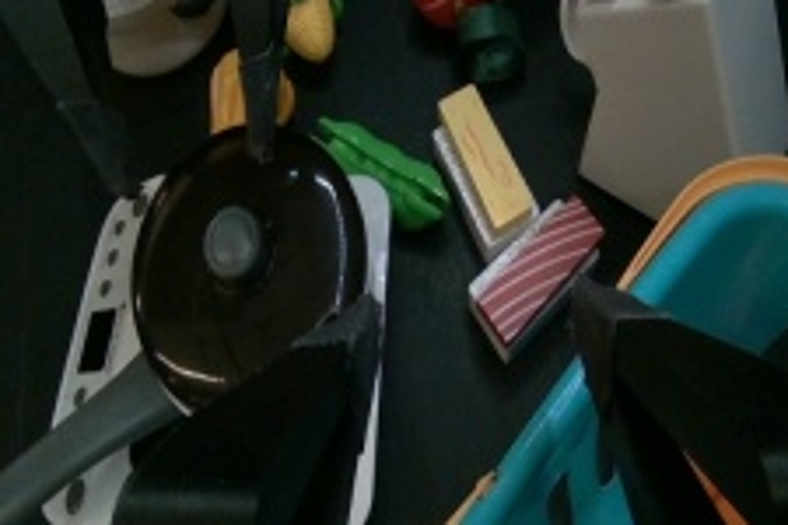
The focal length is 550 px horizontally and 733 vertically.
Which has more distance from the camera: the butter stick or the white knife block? For the white knife block versus the butter stick, the deeper object is the butter stick.
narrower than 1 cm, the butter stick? No
